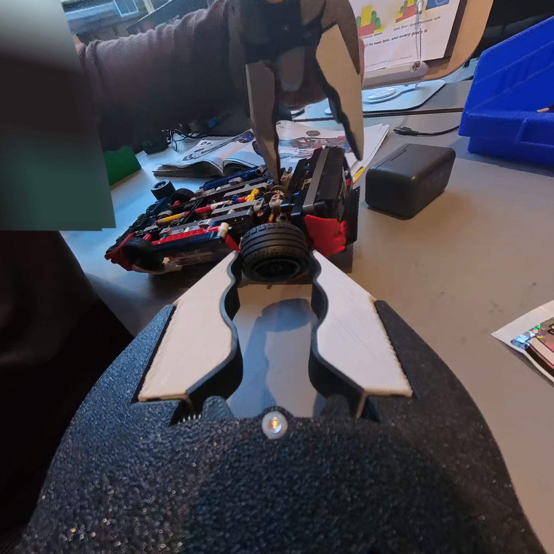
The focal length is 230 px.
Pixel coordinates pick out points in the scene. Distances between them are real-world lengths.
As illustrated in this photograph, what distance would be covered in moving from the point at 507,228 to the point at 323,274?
218 mm

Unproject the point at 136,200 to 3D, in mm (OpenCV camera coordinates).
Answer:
(-309, -169, 512)

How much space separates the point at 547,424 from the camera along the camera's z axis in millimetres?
123

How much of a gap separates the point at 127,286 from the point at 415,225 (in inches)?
13.97

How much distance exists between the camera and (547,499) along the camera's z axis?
0.352 ft

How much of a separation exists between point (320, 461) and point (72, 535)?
43 mm

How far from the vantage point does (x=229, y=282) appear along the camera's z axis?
4.16 inches

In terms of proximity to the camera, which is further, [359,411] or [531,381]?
[531,381]

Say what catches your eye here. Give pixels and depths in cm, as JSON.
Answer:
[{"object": "black box", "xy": [407, 179], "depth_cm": 22.6}, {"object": "blue bin", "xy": [509, 90], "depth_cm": 28.8}, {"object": "open booklet", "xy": [209, 159], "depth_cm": 46.6}, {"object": "black wheel", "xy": [274, 254], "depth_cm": 13.1}]

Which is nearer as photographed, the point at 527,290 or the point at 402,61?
the point at 527,290

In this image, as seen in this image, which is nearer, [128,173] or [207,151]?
[207,151]

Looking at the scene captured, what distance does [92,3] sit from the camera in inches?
173.28

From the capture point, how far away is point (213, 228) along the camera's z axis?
0.211 meters

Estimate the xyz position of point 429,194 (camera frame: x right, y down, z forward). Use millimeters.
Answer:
(163, -88, 248)

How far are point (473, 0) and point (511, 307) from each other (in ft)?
1.541

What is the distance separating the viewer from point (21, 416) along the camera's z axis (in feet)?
0.590

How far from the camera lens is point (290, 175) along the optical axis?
0.234 m

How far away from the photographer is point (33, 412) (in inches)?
7.41
